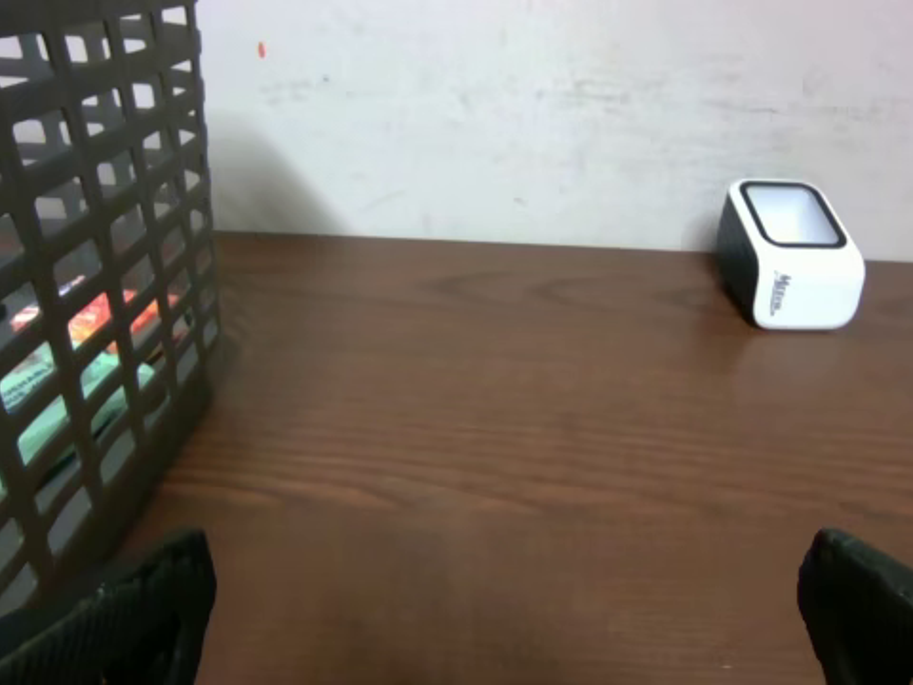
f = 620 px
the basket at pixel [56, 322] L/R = left
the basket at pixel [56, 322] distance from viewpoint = 20 cm
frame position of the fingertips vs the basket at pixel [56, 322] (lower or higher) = lower
